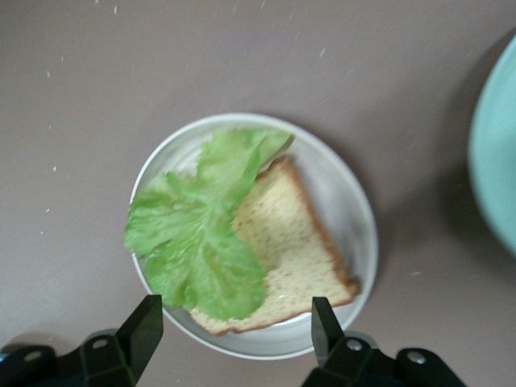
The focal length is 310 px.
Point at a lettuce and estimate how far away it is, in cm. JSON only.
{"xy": [201, 266], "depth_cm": 23.7}
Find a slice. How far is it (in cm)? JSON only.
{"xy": [276, 219], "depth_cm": 22.9}
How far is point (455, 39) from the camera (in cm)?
19.5
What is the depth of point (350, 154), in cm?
22.9
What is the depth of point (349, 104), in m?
0.221
